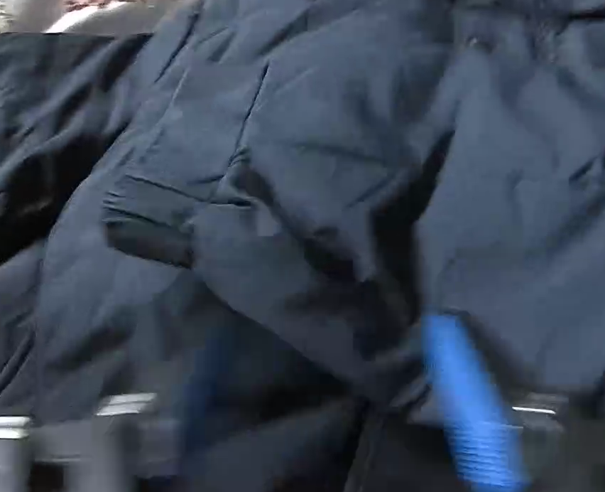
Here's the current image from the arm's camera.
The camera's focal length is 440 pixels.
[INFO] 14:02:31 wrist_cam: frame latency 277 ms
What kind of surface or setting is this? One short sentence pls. The surface underneath can't be made out, as fabric fills nearly the whole view.
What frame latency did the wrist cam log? 277 ms
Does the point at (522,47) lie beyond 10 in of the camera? no
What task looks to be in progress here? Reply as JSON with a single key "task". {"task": "handling or folding a garment"}
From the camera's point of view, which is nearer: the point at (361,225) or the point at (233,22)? point at (361,225)
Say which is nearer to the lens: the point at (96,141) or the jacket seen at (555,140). jacket seen at (555,140)
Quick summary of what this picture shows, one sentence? A close-up, slightly blurry view of a dark navy garment with a cuffed sleeve, with blue and grey gripper parts along the bottom edge.
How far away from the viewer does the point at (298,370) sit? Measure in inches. 5.5
